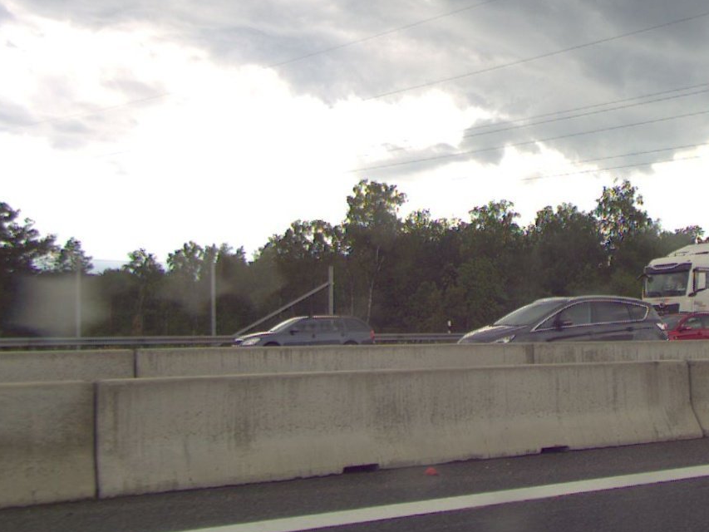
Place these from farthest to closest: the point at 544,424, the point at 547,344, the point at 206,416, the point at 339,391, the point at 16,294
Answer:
1. the point at 16,294
2. the point at 547,344
3. the point at 544,424
4. the point at 339,391
5. the point at 206,416

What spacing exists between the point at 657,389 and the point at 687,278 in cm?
2318

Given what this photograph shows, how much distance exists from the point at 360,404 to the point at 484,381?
1.28 metres

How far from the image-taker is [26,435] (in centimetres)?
603

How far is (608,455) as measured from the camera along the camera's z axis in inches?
286

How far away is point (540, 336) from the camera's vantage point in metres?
13.0

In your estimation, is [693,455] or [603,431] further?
[603,431]

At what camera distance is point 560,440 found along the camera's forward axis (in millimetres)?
7599

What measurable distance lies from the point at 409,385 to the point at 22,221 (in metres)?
65.6

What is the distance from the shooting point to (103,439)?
6.23 metres

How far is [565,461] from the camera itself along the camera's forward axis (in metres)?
7.06

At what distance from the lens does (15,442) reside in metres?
5.94

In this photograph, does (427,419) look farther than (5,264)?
No

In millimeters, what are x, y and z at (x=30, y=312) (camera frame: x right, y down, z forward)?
(-23978, 3457, 64931)

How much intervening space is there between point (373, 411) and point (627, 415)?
2840mm

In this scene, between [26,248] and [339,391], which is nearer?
[339,391]

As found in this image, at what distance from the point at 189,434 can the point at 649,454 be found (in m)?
4.09

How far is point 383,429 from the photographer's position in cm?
699

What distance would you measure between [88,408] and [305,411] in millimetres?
1634

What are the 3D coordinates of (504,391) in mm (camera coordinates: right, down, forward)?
(1428, 1137, 7589)

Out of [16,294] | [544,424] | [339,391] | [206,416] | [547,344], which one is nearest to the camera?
[206,416]

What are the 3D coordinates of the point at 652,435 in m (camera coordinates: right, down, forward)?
(3.07, 1.68, 8.07)

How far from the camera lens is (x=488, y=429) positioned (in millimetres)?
7423
